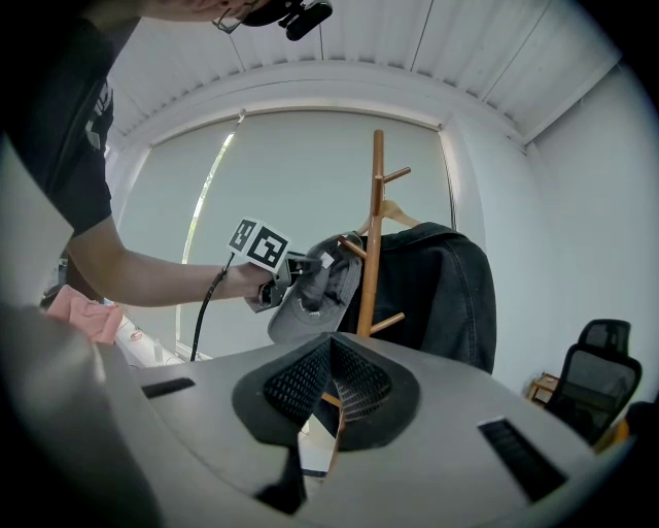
the stand seen at 375,207 camera distance - 36 cm
the cap seen at 315,297 camera distance - 36 cm
the spot at 379,216 camera distance - 37 cm
the spot at 270,142 camera distance - 104 cm
